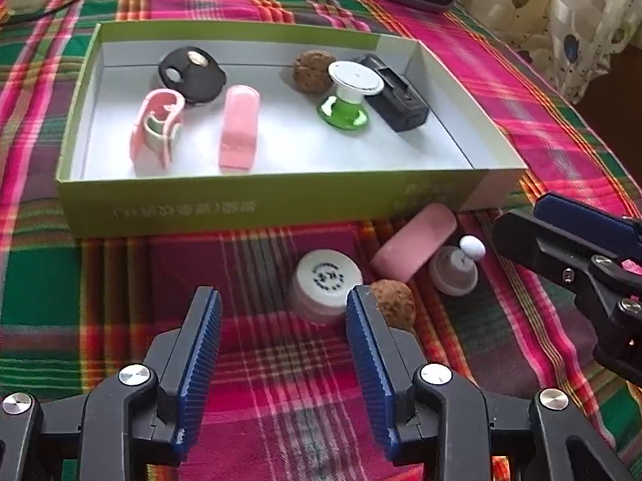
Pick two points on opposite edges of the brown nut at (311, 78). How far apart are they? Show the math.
Real size ≈ 3.0 cm
Edge pixels: (309, 95), (315, 50)
Size in pixels = √((315 − 309)² + (95 − 50)²) = 45 px
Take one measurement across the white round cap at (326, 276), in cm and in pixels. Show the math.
Real size ≈ 3.0 cm
Edge pixels: (304, 318), (340, 252)
Size in pixels = √((340 − 304)² + (318 − 252)²) = 75 px
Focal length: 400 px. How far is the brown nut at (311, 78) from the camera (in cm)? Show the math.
Depth = focal length × real size / size in pixels = 400 × 3.0 / 45 = 26.7 cm
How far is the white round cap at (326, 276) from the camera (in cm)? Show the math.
Depth = focal length × real size / size in pixels = 400 × 3.0 / 75 = 16.0 cm
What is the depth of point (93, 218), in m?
0.151
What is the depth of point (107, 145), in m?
0.199
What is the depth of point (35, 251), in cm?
15.3
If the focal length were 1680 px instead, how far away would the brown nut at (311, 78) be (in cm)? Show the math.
Depth = focal length × real size / size in pixels = 1680 × 3.0 / 45 = 112.0 cm
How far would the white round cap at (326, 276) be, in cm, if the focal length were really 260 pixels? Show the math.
Depth = focal length × real size / size in pixels = 260 × 3.0 / 75 = 10.4 cm
